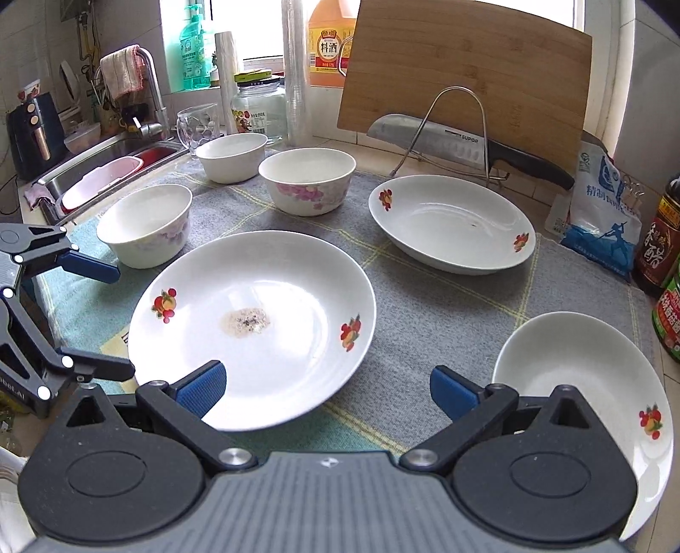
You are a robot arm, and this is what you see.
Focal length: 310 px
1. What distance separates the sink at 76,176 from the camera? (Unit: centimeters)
About 76.6 centimeters
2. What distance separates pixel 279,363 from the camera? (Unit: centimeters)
About 20.8 centimeters
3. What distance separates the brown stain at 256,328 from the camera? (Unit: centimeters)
About 22.8 centimeters
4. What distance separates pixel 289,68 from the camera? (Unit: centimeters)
About 43.8 centimeters
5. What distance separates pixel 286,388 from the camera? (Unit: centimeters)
About 19.3 centimeters
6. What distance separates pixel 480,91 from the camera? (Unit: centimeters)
About 31.7 centimeters
